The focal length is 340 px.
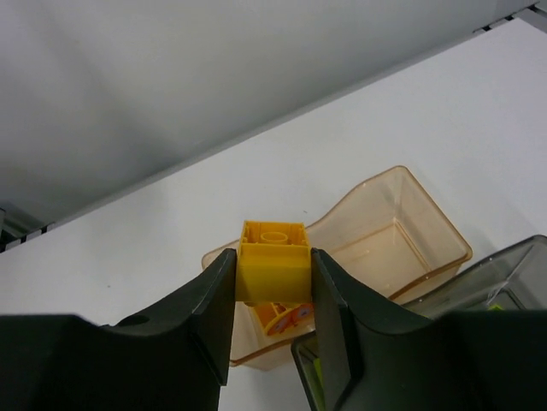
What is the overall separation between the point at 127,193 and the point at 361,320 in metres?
0.383

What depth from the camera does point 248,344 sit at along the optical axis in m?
0.256

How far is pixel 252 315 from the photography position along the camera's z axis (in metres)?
0.262

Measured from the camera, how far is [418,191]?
0.732ft

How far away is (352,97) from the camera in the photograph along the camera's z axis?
1.249ft

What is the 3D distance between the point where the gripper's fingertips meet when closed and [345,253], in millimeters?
147

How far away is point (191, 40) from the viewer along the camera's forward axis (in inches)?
14.78

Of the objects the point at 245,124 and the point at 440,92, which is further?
the point at 245,124

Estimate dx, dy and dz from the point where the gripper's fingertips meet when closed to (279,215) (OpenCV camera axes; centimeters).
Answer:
(0.2, -1.6, 17.2)

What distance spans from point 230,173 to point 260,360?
20.7 centimetres

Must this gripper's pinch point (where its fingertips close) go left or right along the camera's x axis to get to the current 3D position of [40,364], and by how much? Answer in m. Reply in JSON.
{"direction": "left", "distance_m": 0.019}

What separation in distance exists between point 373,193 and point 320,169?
0.320 feet

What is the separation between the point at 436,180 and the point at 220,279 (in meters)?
0.253

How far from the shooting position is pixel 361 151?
336 mm

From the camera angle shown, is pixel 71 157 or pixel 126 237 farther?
pixel 71 157

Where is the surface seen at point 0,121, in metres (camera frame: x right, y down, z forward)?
(-0.320, -0.101, 0.381)

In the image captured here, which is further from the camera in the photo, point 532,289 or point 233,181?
point 233,181

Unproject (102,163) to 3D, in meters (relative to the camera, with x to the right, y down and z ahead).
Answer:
(-0.245, -0.063, 0.461)

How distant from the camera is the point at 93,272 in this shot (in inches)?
13.42

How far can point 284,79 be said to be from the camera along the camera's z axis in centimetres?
44.5

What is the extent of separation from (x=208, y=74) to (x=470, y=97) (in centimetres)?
29.4

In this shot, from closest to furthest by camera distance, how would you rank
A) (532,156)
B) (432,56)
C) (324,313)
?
(324,313), (532,156), (432,56)

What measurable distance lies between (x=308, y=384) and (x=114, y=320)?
8.12 inches

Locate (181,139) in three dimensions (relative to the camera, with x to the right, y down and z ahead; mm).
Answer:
(-136, -96, 466)

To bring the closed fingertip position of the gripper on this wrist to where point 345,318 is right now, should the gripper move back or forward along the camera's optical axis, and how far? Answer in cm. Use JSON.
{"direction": "back", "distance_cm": 7.2}

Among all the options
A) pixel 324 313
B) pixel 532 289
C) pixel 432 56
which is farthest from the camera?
pixel 432 56

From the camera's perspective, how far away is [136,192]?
0.389m
